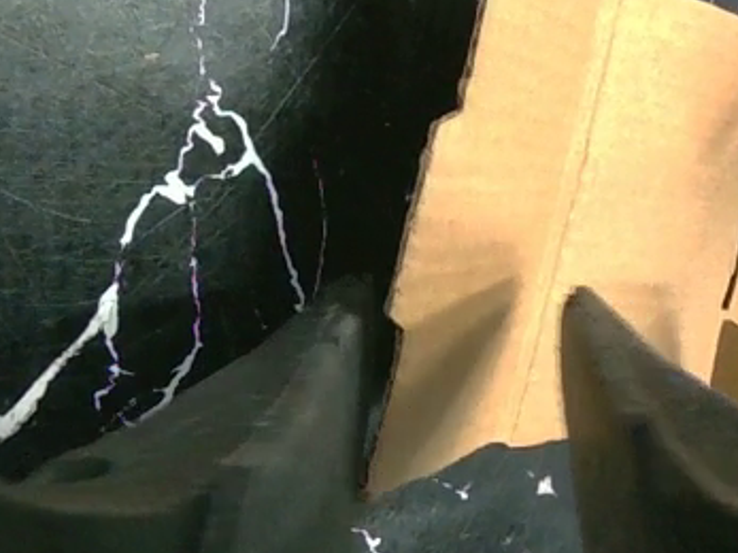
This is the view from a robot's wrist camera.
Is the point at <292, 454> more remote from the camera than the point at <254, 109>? No.
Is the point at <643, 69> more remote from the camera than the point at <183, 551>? Yes.
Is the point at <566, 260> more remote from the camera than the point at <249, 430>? Yes.
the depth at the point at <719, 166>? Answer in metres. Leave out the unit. 0.169
